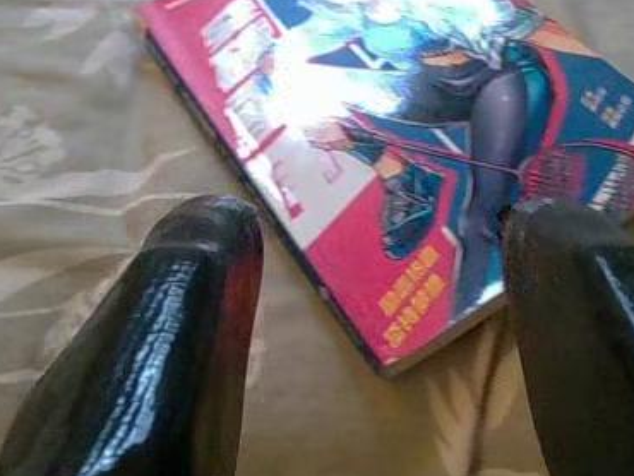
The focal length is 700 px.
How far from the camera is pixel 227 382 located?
0.076 metres

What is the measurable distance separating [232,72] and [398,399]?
151 mm

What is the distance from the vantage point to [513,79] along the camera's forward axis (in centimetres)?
26.6

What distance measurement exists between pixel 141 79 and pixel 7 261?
96 millimetres

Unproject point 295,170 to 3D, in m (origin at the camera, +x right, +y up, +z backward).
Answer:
(-0.008, 0.025, -0.256)

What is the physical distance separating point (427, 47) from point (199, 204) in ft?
0.693

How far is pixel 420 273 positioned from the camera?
226 mm

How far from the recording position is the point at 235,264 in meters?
0.081

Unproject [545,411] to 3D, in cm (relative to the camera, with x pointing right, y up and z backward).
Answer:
(3.0, -2.3, -8.8)

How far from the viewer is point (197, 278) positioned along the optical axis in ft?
0.236

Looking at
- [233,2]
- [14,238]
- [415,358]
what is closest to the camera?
[415,358]

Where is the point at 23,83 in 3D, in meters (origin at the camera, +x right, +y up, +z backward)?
(-0.128, 0.068, -0.305)

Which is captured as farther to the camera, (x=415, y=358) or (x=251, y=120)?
(x=251, y=120)

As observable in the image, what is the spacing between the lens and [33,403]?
0.065 m

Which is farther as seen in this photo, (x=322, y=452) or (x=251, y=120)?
(x=251, y=120)

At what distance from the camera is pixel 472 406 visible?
8.69 inches

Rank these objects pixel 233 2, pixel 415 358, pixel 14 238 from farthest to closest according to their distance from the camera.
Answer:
pixel 233 2, pixel 14 238, pixel 415 358

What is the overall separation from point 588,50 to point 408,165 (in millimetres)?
93

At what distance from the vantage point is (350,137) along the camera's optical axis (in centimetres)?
26.1

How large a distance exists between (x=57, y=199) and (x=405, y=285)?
0.139m

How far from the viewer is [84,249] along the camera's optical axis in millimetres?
257

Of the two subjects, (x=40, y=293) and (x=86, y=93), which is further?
(x=86, y=93)

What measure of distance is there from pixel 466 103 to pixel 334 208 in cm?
6.9
